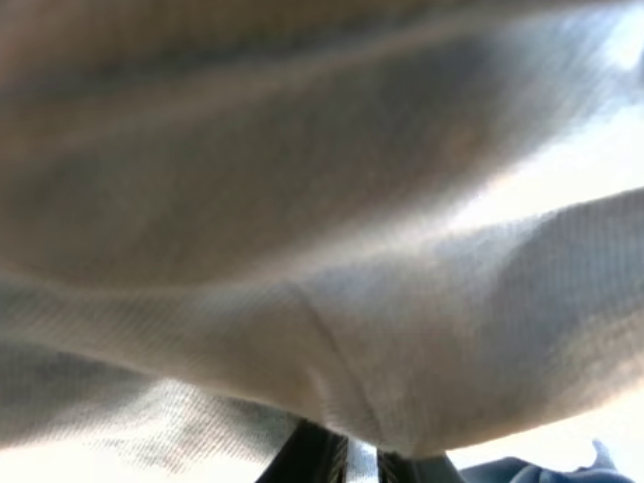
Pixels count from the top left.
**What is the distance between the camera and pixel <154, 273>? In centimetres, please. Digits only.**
7.2

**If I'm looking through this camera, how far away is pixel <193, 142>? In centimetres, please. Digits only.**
6.8

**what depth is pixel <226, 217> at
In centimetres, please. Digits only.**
6.9

